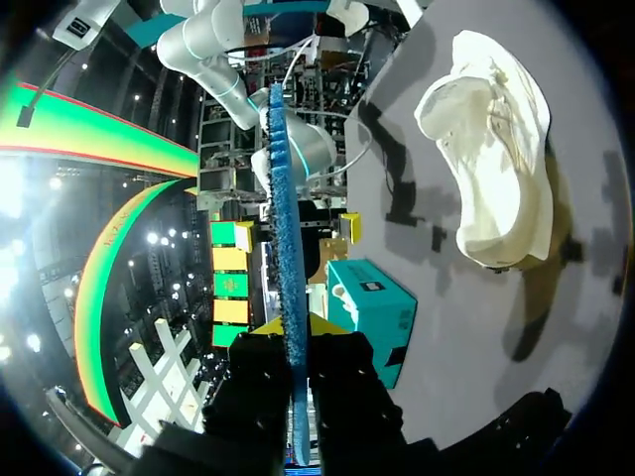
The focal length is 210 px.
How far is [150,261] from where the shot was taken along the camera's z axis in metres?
4.421

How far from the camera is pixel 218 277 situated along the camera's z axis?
22.385 ft

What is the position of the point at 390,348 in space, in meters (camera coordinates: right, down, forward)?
(0.186, 0.258, 0.413)

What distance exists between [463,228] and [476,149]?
9.6 cm

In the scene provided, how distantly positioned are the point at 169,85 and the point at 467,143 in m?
6.967

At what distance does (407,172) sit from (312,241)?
0.307 meters

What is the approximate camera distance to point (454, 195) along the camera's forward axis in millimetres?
280

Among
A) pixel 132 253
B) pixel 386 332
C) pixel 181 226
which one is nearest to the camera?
pixel 386 332

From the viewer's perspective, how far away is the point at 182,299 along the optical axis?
18.494 feet

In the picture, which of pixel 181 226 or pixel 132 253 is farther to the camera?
pixel 181 226

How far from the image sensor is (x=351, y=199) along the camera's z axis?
90.7 centimetres

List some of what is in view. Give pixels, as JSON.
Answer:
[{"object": "insole", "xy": [289, 239]}]

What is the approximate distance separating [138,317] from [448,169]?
6.151 meters

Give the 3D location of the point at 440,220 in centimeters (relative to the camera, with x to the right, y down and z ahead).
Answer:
(23.4, -3.0, 32.7)

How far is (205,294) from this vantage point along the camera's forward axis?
683.8 centimetres

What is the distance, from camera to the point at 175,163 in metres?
4.364

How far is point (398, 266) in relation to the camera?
49.8 cm

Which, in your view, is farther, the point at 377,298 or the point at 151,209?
the point at 151,209
